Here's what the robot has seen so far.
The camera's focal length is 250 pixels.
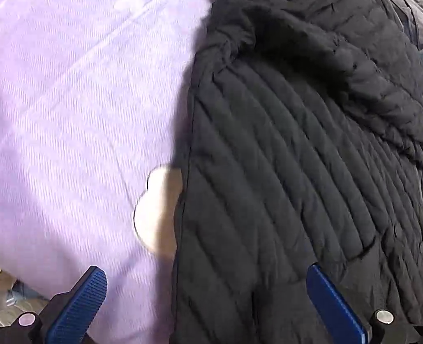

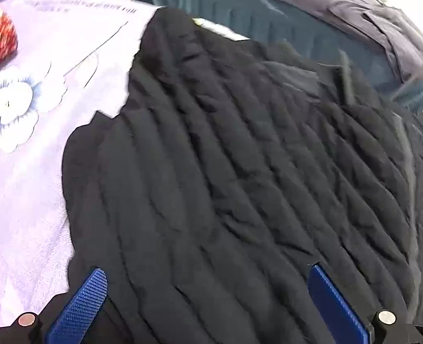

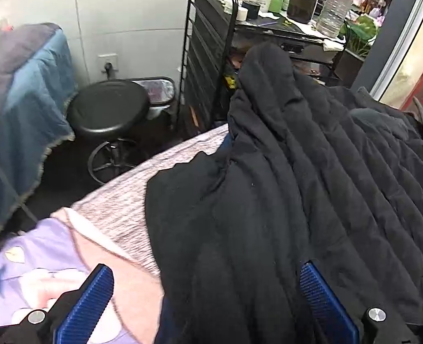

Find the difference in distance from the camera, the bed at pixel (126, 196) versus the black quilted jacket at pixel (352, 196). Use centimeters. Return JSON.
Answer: {"answer_cm": 21.1}
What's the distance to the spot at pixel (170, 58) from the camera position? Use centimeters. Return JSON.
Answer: {"answer_cm": 109.0}
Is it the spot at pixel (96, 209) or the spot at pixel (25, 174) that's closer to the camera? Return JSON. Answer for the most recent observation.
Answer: {"answer": "spot at pixel (96, 209)"}
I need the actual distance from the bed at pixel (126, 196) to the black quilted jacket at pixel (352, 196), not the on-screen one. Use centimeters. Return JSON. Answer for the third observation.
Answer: {"answer_cm": 29.6}
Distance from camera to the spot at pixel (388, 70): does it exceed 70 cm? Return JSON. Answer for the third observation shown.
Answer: {"answer": true}
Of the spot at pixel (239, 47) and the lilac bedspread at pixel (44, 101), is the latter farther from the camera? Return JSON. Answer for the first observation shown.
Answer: {"answer": false}
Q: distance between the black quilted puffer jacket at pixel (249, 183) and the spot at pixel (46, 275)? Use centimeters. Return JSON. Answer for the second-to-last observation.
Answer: {"answer_cm": 19.3}
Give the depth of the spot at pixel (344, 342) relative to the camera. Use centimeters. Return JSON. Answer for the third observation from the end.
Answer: {"answer_cm": 6.3}
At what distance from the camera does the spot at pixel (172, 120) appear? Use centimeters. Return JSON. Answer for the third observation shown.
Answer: {"answer_cm": 114.8}
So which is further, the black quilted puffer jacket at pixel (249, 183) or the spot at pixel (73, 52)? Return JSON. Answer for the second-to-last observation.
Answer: {"answer": "spot at pixel (73, 52)"}
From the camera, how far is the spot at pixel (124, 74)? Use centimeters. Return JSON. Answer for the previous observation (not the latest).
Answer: {"answer_cm": 28.0}
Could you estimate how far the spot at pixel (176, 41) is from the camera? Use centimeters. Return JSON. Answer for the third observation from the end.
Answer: {"answer_cm": 21.4}
